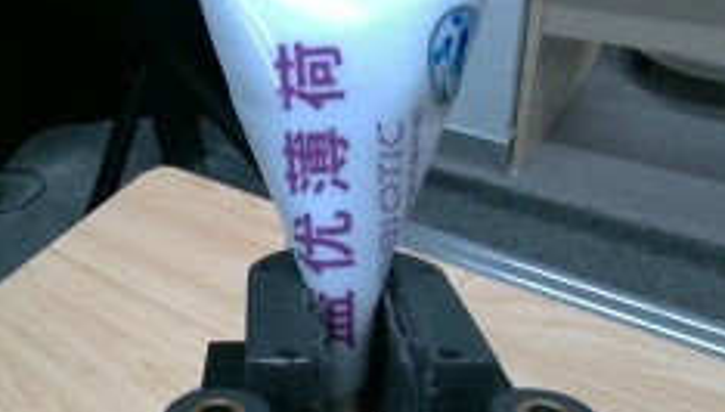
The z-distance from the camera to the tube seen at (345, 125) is 0.076 m.
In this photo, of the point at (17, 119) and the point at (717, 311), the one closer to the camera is the point at (717, 311).
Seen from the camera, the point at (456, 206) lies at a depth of 1.524 m.
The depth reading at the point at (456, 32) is 0.076 m.
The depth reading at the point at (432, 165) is 1.625 m.
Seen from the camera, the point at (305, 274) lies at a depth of 0.087 m.
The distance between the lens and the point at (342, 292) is 0.087 m.
